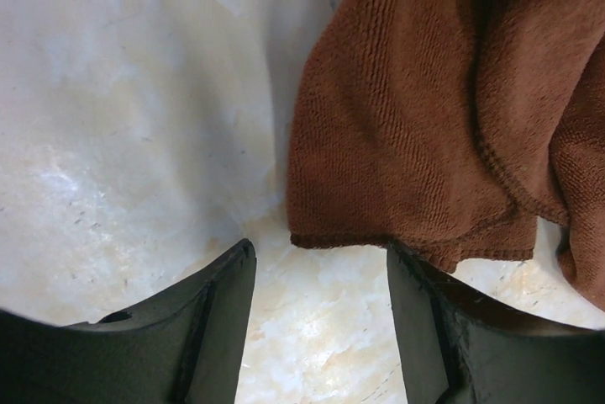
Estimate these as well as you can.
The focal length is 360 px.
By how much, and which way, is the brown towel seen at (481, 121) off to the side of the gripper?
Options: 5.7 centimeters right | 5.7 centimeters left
5.7 centimeters right
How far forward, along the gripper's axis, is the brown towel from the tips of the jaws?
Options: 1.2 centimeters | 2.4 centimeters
2.4 centimeters
